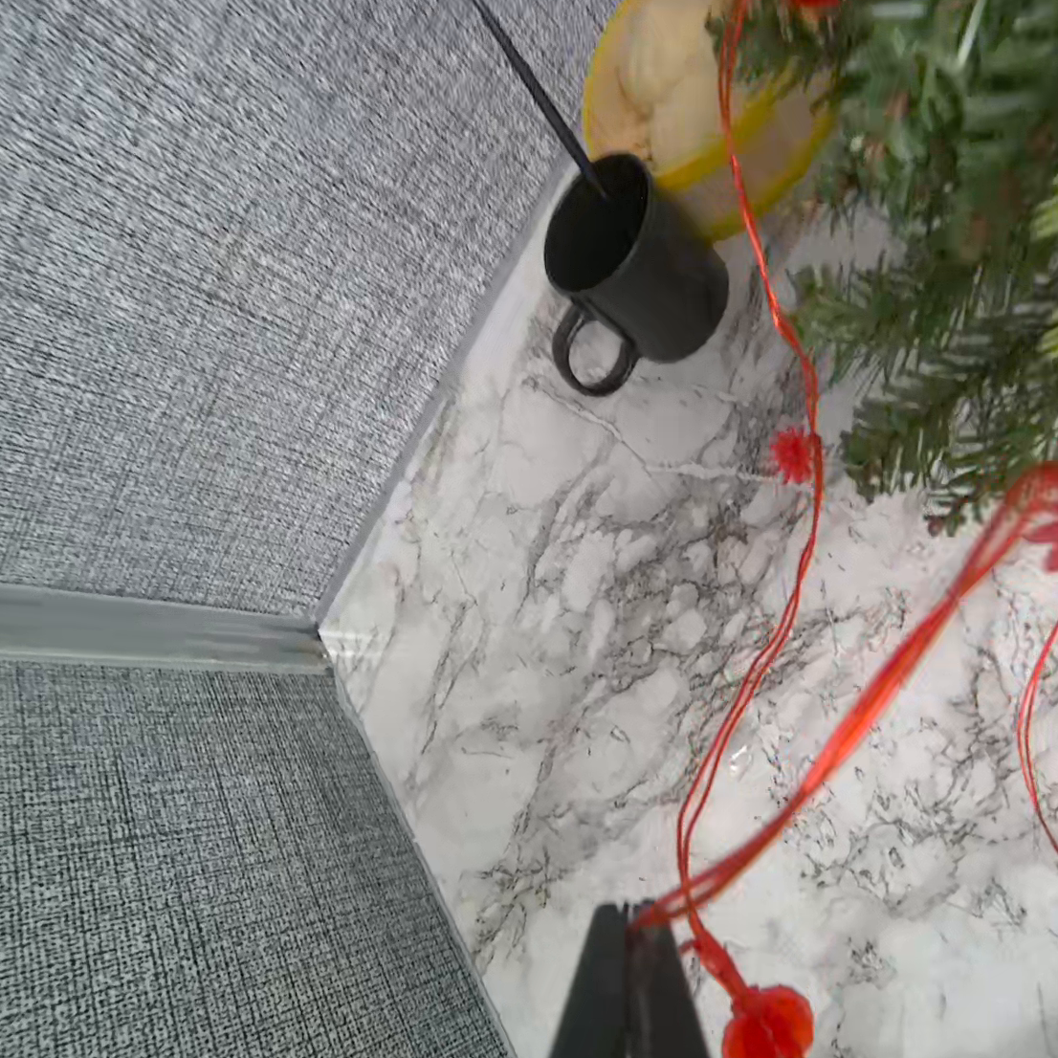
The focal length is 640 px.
* **the black mug - width (cm):** 9.0
* **the black mug at column 634, row 270–the thin black stick at column 526, row 75 distance (cm):** 11.4
